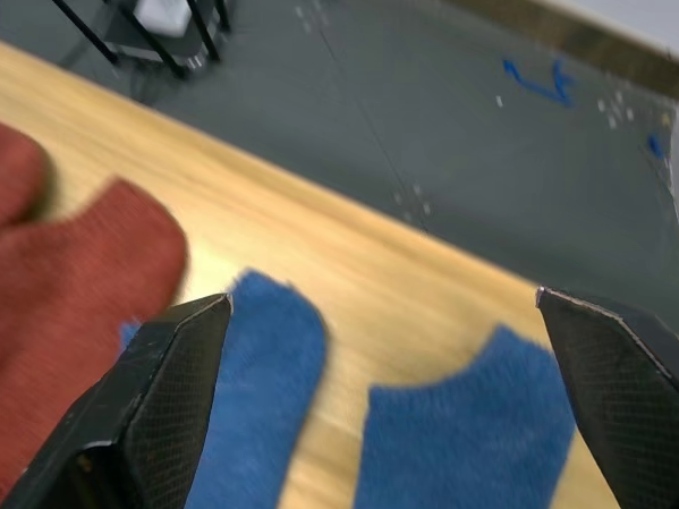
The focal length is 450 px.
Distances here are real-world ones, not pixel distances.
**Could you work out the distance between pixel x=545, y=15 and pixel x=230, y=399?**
957 millimetres

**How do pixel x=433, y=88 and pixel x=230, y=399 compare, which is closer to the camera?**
Pixel x=230, y=399

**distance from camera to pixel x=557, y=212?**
856 millimetres

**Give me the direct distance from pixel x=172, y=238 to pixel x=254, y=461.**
111 millimetres

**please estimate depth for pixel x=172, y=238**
218 millimetres

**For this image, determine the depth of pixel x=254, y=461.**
193 millimetres

